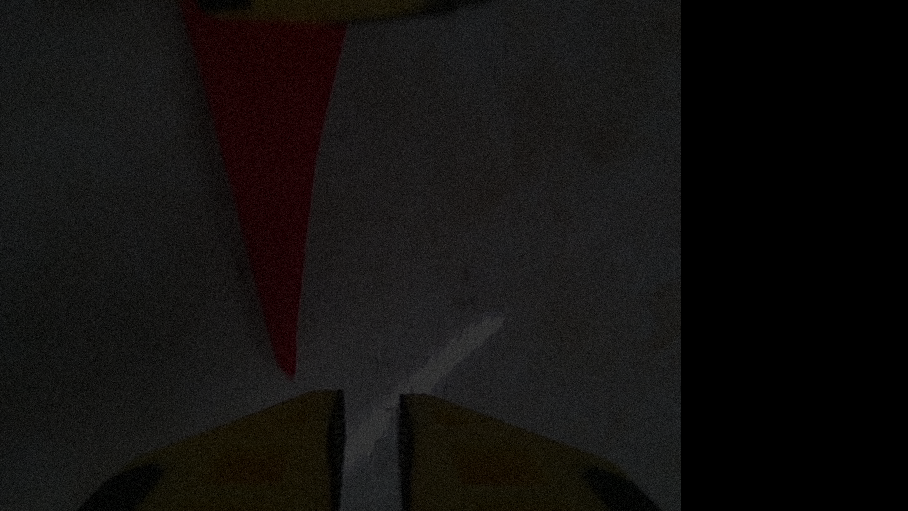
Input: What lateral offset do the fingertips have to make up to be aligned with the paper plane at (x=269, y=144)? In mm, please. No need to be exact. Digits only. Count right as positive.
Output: -34
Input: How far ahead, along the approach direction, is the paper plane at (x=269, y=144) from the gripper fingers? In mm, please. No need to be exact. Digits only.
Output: 91
